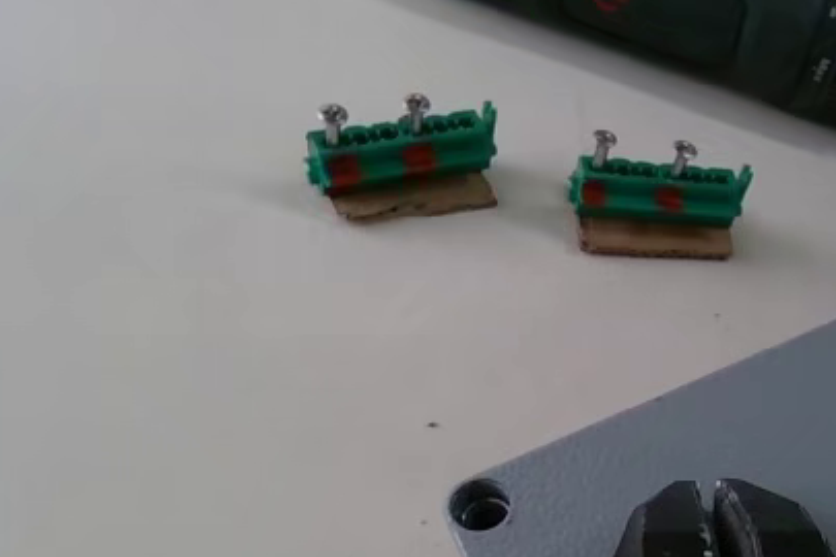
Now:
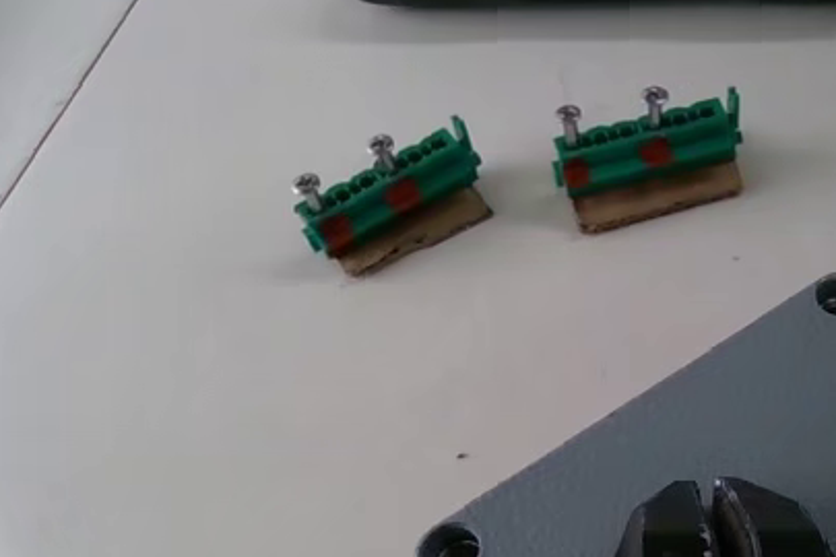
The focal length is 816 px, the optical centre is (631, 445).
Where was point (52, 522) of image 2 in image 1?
out of view
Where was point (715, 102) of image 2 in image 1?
[729, 172]
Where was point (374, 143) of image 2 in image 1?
[410, 100]
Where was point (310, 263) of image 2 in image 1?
[303, 193]
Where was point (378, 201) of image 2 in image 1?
[394, 155]
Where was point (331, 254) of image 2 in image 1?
[326, 191]
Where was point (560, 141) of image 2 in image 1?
[586, 160]
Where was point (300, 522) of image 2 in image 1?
[246, 449]
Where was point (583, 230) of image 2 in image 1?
[583, 247]
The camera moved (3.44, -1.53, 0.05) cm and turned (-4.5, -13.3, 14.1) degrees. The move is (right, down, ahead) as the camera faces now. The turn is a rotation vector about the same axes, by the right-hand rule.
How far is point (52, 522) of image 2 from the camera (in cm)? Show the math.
In image 1: out of view, so can't triangulate
Depth by eye ≈ 18.0 cm
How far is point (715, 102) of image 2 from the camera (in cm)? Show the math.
In image 1: (729, 172)
Lens distortion: small
Without the rotation = (729, 172) rotated by (4.5, 13.3, -14.1) degrees = (849, 42)
Disparity in x = 849 − 715 = 134 px
Pixels from centre = 849 − 631 = 218 px
Depth = (focal length × move right − pixels from centre × move ahead) ÷ disparity = (816 × 3.44 − 218 × 0.05) ÷ 134 = (2807.04 − 10.9) ÷ 134 = 2796.14 ÷ 134 = 20.9 cm
